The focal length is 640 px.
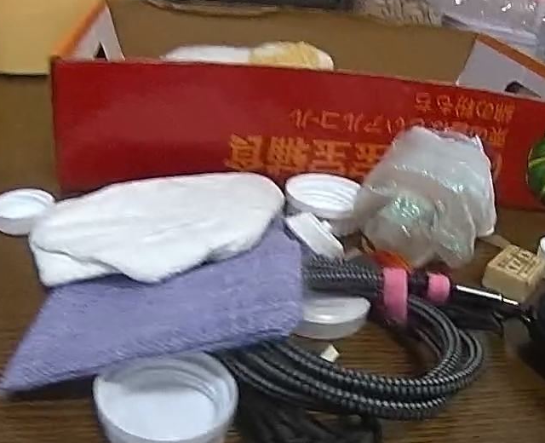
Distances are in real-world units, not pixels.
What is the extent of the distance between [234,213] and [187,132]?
64mm

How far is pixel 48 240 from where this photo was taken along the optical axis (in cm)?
24.9

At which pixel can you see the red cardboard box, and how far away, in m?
(337, 139), 0.321 m

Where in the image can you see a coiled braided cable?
(388,369)

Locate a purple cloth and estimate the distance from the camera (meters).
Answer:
(167, 309), 0.208 meters

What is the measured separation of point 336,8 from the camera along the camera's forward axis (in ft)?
2.186

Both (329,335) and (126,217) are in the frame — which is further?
(126,217)

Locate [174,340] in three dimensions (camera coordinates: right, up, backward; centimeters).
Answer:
(-2.9, -3.4, -18.4)

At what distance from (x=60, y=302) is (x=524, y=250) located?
0.209 m

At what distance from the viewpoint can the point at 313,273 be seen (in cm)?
23.3

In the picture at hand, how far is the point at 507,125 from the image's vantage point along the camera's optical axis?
1.081 feet

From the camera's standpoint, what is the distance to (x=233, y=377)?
0.182 m

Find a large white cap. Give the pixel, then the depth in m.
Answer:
(167, 407), 0.173 m

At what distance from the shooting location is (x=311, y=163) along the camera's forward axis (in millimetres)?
326

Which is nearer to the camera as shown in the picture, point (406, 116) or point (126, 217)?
point (126, 217)

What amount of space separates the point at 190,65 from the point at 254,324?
151 mm

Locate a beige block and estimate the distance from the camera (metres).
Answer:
(512, 271), 0.269 metres

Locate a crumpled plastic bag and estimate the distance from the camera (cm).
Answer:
[431, 198], 25.6 cm

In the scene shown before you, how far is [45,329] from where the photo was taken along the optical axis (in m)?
0.203

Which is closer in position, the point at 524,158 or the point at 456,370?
the point at 456,370

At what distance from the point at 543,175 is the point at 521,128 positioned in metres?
0.037

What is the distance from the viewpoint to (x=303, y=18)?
50.7 cm

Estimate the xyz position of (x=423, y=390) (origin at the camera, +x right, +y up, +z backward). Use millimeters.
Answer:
(42, -47, -170)
